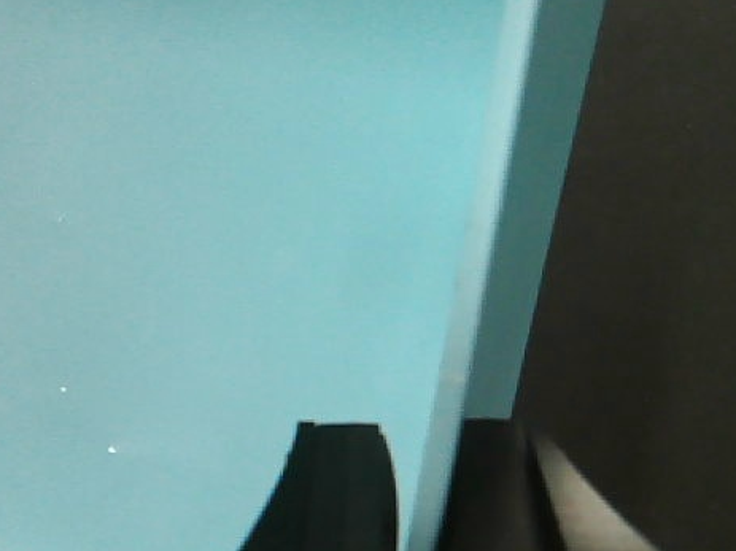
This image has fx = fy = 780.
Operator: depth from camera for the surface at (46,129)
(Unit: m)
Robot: 0.245 m
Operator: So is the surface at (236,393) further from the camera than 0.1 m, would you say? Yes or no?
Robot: yes
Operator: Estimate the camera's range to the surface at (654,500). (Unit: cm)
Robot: 46.6 cm
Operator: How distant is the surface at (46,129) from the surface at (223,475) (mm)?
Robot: 118 mm
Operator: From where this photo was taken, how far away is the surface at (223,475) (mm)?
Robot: 216 mm
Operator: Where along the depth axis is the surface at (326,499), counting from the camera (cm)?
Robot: 9.1 cm
